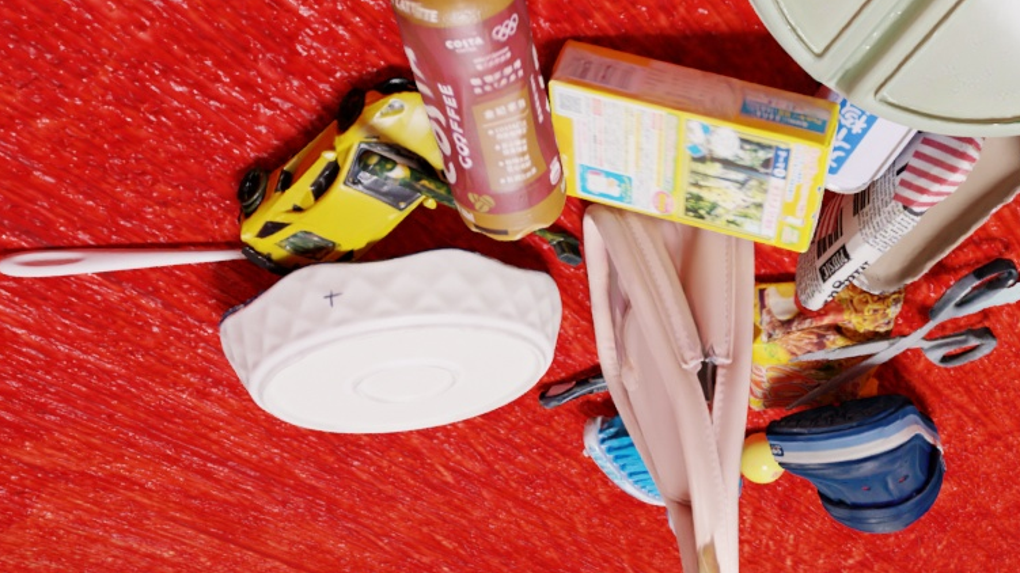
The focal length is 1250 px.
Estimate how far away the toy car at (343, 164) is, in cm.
65.4
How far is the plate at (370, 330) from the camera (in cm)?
76.4
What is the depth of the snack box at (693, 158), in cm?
62.9
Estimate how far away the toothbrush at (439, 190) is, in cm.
66.9
